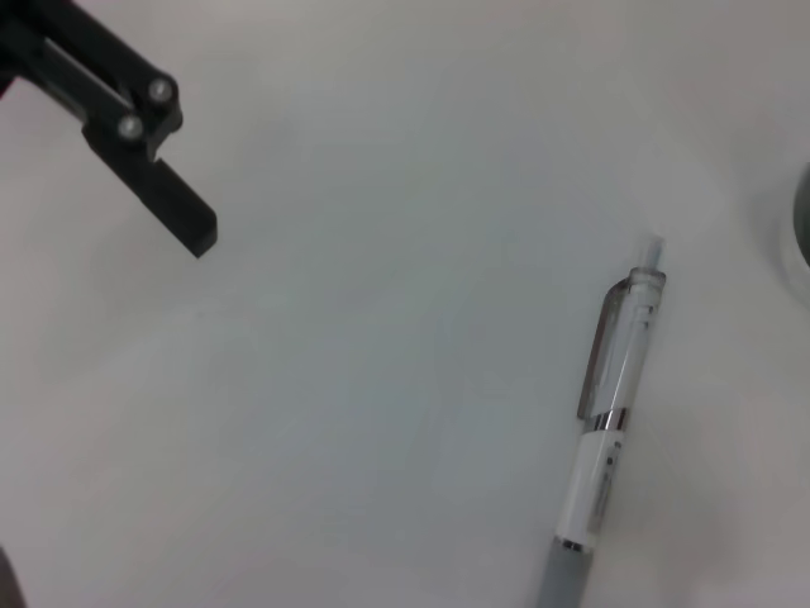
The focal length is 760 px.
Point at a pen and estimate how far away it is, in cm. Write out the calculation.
Location: (634, 298)
Opposite edges: (579, 417), (625, 429)
Size in pixels = sqrt((625 - 579)**2 + (429 - 417)**2) = 48 px
Real size ~ 1.3 cm
Depth = focal length * real size / size in pixels = 760 * 1.3 / 48 = 20.6 cm
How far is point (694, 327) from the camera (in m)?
0.231
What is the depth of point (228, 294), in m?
0.270
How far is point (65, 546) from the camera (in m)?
0.258
